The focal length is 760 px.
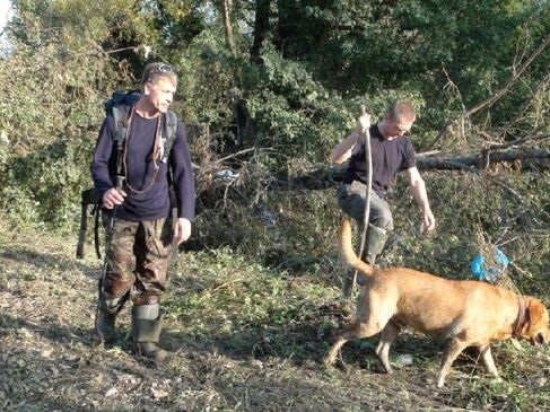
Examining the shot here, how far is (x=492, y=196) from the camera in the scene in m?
7.80

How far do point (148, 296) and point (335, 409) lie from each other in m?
1.48

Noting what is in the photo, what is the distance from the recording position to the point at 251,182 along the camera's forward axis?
32.1 ft

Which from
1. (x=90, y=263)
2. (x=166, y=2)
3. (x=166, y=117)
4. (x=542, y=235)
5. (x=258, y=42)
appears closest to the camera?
(x=166, y=117)

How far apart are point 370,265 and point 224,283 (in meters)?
1.98

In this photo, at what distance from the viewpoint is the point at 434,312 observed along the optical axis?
522 centimetres

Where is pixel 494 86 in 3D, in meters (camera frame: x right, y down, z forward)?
(4.11, -2.25, 14.22)

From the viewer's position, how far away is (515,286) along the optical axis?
6.80 m

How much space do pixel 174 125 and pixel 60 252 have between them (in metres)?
4.53

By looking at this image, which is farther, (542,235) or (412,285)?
(542,235)

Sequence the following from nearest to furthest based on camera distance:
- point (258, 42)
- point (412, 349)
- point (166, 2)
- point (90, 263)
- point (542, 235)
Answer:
point (412, 349) < point (542, 235) < point (90, 263) < point (258, 42) < point (166, 2)

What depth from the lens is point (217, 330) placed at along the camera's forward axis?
599cm

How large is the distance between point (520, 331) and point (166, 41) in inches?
571

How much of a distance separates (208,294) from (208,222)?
9.92 ft

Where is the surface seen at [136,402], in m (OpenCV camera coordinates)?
(-0.82, 1.17, 4.55)

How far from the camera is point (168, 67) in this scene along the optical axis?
15.9 ft

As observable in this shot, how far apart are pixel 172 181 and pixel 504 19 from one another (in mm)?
10744

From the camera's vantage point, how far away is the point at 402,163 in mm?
6386

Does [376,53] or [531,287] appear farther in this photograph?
[376,53]

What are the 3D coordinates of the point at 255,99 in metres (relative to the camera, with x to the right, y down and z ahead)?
(-0.31, -1.72, 12.35)

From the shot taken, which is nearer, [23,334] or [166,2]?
[23,334]

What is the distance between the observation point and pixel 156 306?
5224 mm

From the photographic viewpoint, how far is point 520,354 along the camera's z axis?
18.9 feet
